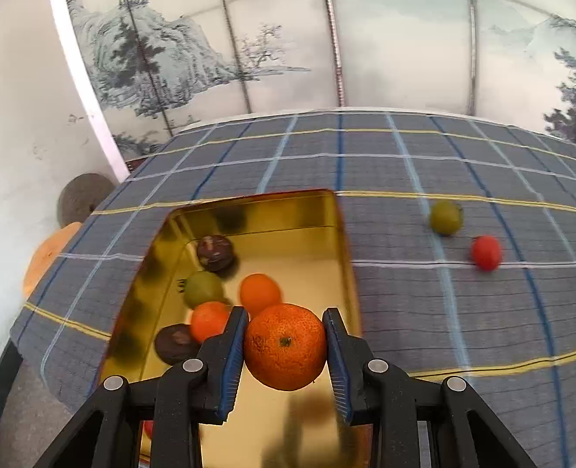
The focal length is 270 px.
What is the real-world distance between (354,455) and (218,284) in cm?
16.9

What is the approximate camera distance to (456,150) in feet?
1.245

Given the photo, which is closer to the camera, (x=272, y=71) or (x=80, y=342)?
(x=80, y=342)

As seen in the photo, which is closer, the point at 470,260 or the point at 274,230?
the point at 470,260

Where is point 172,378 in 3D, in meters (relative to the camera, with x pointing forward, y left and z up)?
(0.064, 0.033, -0.041)

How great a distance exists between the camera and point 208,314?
17.8 centimetres

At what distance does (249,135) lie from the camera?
530 millimetres

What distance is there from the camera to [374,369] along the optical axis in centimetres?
6.9

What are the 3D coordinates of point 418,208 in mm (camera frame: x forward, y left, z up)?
(284, -150, 30)

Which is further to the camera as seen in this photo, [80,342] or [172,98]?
[172,98]

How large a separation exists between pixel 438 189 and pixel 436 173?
0.141 ft

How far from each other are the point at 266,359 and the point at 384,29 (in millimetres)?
972

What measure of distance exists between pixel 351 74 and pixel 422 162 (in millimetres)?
632

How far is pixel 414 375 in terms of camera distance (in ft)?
0.512

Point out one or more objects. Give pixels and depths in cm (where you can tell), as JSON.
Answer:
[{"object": "gold tin tray", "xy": [339, 228]}, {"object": "large orange mandarin", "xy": [285, 346], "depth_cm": 9.4}, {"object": "painted folding screen", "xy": [283, 36], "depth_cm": 82.0}, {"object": "loose green fruit", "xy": [445, 217], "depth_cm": 23.4}]

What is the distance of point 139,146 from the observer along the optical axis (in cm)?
144.0

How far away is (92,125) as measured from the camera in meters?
1.314

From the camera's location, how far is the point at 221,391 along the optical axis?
6.5 centimetres
